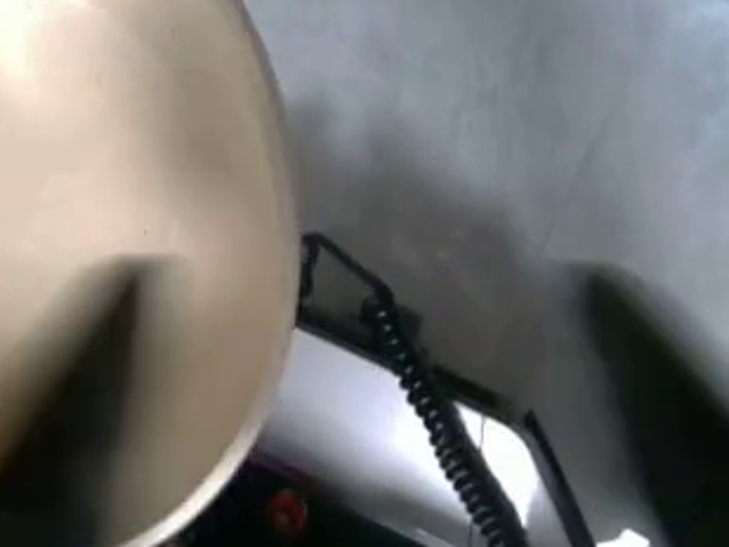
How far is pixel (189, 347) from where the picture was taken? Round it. about 6 inches
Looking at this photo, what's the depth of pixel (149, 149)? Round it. about 6 inches
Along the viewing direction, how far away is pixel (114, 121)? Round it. about 6 inches
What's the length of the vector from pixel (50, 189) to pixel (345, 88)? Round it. about 23 inches
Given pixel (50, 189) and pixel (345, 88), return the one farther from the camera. pixel (345, 88)
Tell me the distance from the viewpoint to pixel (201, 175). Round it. about 6 inches
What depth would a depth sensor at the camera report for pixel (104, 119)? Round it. about 6 inches
